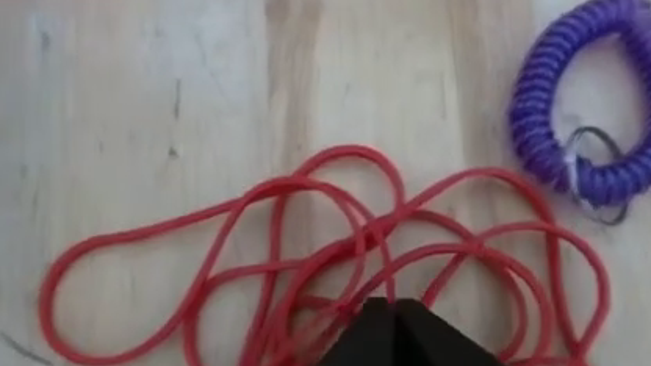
### The point at <174, 3> or the point at <161, 329>, which one's closer?
The point at <161, 329>

### Judge whether the point at <340, 64> lies more than 20 cm away from the camera. True or false?
False

### Can you tell how far the point at <625, 108> is from the camera, in cm? No need to be exact.
14 cm

### At what distance from the camera does the point at <52, 96> appear, in cm? No need to be exact.
13 cm

### What's the range from the camera to the point at <485, 113>, in cm? No need to be exact.
14 cm

